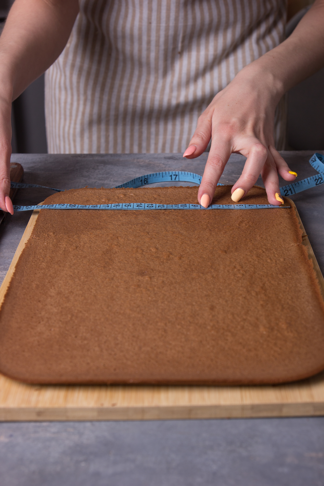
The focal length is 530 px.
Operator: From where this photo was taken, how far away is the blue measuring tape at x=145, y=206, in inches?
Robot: 19.7
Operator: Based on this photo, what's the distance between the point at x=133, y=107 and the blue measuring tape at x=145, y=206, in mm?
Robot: 214
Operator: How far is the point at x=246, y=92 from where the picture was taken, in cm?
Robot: 52.3
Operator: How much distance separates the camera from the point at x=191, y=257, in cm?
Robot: 43.3
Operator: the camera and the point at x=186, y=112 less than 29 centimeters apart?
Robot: Nope.
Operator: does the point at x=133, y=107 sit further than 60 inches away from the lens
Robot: Nope.
